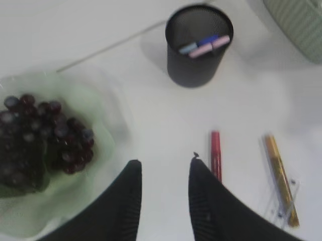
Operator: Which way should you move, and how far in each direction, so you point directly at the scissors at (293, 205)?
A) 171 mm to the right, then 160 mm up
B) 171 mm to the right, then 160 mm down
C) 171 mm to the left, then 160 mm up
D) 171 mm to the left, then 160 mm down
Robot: B
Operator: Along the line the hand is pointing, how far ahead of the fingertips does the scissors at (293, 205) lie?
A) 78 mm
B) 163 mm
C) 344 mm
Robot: B
